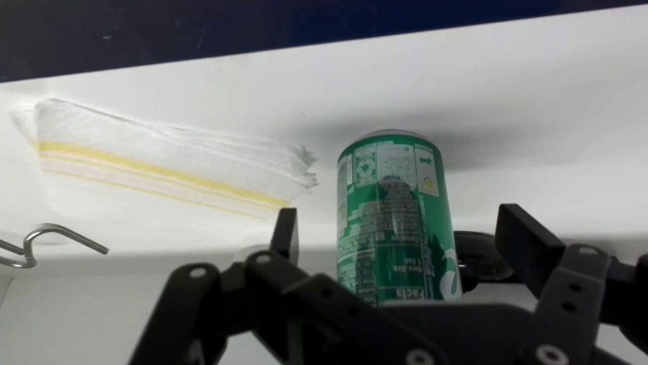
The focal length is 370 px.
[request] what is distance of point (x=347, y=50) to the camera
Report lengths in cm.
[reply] About 14.3 cm.
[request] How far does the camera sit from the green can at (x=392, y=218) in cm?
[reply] About 16.6 cm.
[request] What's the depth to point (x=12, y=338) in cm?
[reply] About 46.2 cm.
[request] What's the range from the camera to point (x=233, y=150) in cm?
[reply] About 20.6 cm.
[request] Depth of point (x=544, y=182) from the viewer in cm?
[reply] About 23.3 cm.
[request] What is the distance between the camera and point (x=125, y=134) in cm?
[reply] About 19.3 cm.
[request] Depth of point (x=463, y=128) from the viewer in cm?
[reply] About 18.5 cm.
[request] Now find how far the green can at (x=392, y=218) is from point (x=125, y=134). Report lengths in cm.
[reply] About 14.3 cm.
